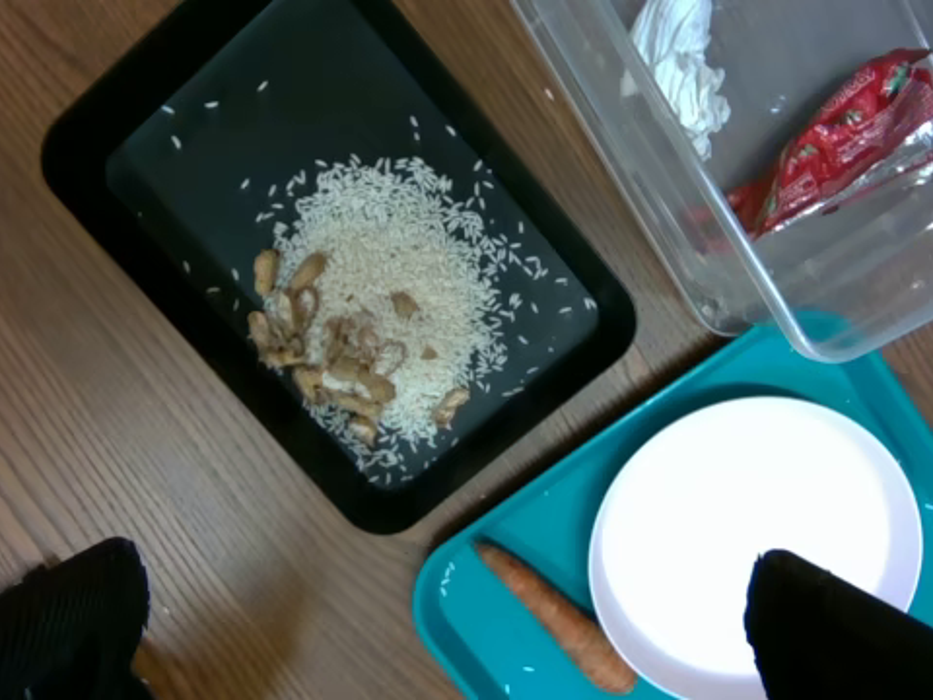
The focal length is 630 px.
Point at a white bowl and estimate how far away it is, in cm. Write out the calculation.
Position in the image: (764, 475)
Edge pixels: (603, 629), (889, 455)
Size in pixels = √((889 − 603)² + (629 − 455)²) = 335 px
Real size ≈ 18.6 cm
Distance from the camera = focal length × real size / size in pixels = 630 × 18.6 / 335 = 35.0 cm
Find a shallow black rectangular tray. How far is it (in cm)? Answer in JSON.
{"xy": [160, 67], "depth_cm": 32.0}
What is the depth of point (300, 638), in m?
0.386
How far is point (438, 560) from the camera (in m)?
0.365
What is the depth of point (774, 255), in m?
0.348
